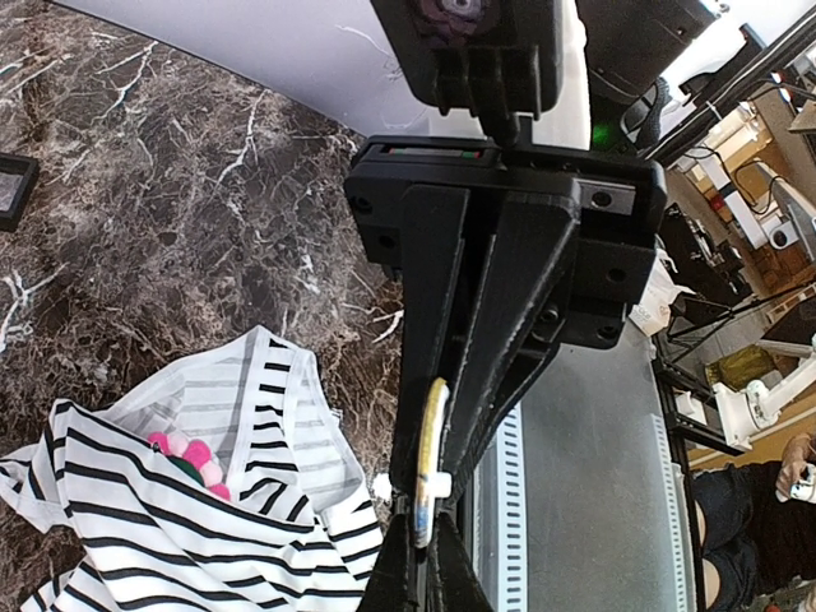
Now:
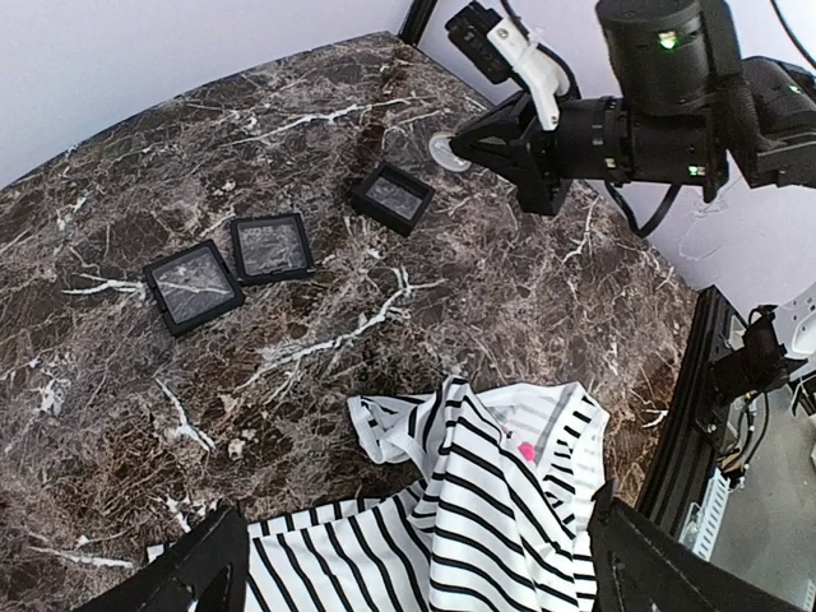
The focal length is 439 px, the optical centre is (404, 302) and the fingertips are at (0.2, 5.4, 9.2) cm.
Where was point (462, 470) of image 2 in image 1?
[100, 527]
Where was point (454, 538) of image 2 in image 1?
[147, 603]
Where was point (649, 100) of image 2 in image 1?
out of view
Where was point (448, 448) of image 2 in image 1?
[68, 507]
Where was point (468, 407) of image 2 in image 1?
[75, 442]
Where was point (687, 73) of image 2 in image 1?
out of view
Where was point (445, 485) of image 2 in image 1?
[92, 552]
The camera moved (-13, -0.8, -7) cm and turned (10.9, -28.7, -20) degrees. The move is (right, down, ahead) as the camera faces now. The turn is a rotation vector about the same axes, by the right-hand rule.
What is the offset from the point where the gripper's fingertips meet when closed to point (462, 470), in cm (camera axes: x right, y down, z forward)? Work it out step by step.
In image 1: (100, 527)
Lens distortion: too large to triangulate
Estimated depth ≈ 26.6 cm
Right of the camera ≈ 3.8 cm
Down from the camera ≈ 10.8 cm
Offset = (right, down, depth) − fingertips = (3.8, 10.8, 26.6) − (0.2, 5.4, 9.2) = (3.6, 5.4, 17.4) cm
If I closed now, would that point be between the fingertips? no
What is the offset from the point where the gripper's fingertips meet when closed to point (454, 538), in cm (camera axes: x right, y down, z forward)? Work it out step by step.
In image 1: (147, 603)
Lens distortion: too large to triangulate
Estimated depth ≈ 25.8 cm
Right of the camera ≈ 3.3 cm
Down from the camera ≈ 15.5 cm
Offset = (right, down, depth) − fingertips = (3.3, 15.5, 25.8) − (0.2, 5.4, 9.2) = (3.1, 10.1, 16.6) cm
If I closed now, would that point be between the fingertips? no
